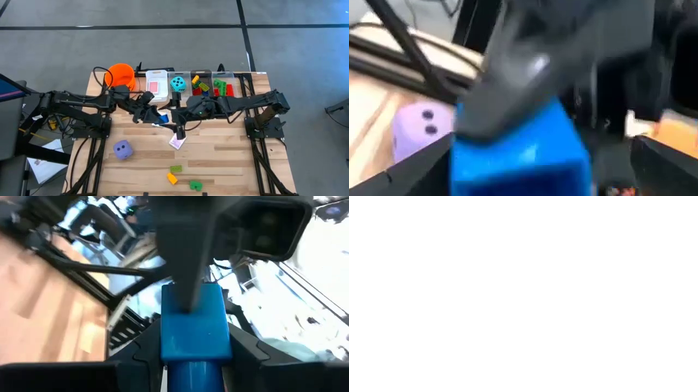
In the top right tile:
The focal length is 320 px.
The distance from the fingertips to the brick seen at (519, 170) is 3.5 centimeters.
